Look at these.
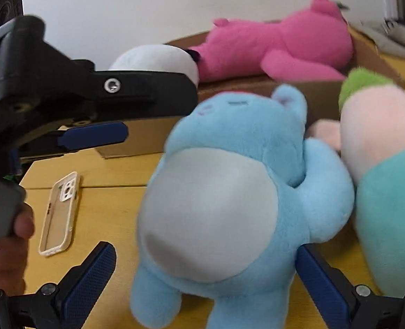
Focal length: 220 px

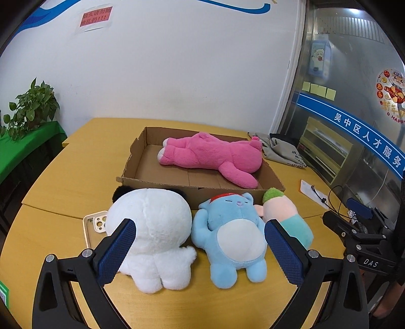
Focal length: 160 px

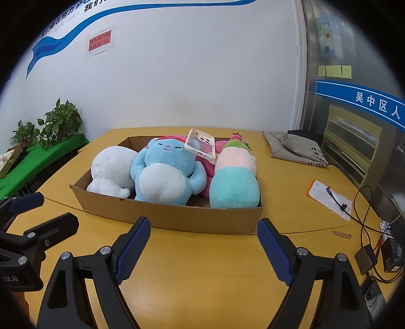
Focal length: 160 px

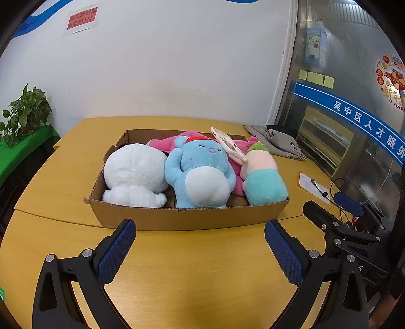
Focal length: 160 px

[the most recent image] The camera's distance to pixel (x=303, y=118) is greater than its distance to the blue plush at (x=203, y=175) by 54.6 cm.
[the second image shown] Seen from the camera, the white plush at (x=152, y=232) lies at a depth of 22.5 cm.
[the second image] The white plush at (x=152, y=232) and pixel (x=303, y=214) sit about 51.3 cm from each other.
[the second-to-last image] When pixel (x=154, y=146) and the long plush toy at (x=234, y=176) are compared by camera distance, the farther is pixel (x=154, y=146).
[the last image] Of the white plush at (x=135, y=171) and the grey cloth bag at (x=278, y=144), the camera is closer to the white plush.
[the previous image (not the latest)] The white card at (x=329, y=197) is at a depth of 38.3 cm.
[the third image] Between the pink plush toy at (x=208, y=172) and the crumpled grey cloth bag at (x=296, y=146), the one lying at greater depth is the crumpled grey cloth bag.
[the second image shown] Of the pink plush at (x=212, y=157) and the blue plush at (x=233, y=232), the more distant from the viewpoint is the pink plush.
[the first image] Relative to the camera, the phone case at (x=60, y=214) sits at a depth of 29.5 cm.
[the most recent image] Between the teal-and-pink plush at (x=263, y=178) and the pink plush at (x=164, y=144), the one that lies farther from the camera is the pink plush.
